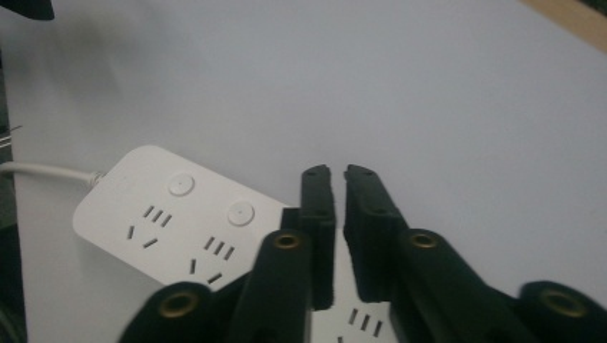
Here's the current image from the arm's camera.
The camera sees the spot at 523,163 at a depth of 0.24 metres.
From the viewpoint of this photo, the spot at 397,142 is 0.25 metres away.
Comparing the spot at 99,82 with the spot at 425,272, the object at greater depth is the spot at 99,82.
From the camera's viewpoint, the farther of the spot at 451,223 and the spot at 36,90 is the spot at 36,90.
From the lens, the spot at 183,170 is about 0.19 metres away.
